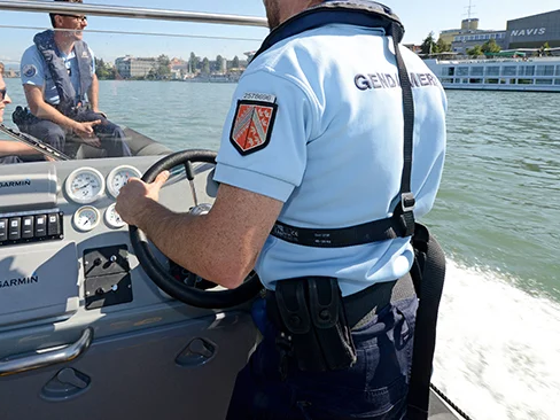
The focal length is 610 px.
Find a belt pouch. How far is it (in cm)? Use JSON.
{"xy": [313, 323], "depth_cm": 118.4}
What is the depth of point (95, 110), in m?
1.981
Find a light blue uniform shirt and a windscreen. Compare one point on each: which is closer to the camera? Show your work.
Light blue uniform shirt: at (332, 148), depth ~ 104.8 cm
Windscreen: at (87, 90), depth ~ 196.2 cm
Depths: 104.8 < 196.2
Answer: light blue uniform shirt
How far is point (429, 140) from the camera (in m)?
1.185
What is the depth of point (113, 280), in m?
1.564
